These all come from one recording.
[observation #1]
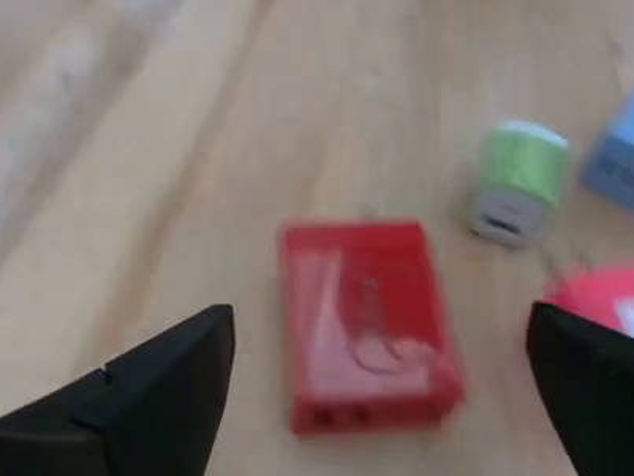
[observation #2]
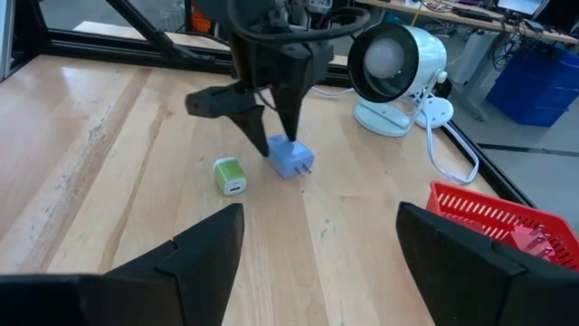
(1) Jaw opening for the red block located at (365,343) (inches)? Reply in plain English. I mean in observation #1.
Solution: The breadth of the red block located at (365,343) is about 1.6 inches.
